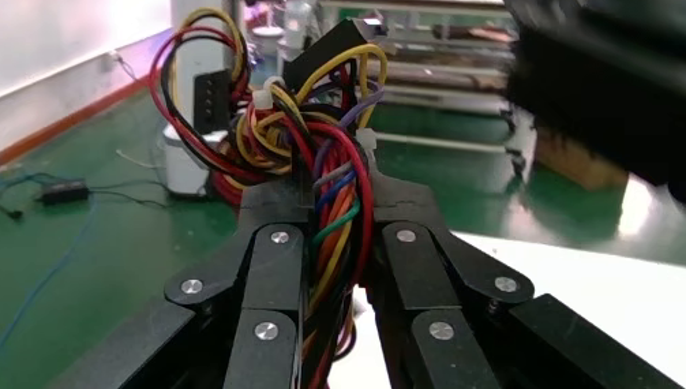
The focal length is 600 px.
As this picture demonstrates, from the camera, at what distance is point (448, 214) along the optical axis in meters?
2.651

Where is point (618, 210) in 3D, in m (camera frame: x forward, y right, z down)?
(2.758, 1.214, 0.068)

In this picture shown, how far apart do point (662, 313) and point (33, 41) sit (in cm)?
306.7

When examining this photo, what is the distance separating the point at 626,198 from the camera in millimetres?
2867

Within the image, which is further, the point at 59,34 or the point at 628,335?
the point at 59,34

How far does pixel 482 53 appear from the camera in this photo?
3.573 m

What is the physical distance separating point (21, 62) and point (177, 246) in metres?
1.429

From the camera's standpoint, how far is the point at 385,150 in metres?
3.244

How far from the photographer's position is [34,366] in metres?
1.713

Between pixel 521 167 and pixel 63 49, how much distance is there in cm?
256.5

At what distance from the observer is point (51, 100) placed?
3.199 metres

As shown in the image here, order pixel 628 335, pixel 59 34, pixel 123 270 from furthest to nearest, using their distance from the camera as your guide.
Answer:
pixel 59 34 > pixel 123 270 > pixel 628 335

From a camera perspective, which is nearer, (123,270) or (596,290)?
(596,290)

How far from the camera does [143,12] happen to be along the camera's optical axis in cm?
407.1

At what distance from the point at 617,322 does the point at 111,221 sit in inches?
82.82

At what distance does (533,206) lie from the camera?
275.5 cm

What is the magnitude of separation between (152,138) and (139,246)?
1139mm

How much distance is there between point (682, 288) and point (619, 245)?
170.5 centimetres

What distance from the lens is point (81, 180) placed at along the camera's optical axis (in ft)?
8.698

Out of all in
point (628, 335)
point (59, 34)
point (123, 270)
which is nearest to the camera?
point (628, 335)

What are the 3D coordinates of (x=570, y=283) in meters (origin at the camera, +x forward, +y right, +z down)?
(0.922, 0.334, 0.130)

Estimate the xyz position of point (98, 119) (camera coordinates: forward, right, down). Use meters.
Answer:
(3.504, -1.496, -0.457)
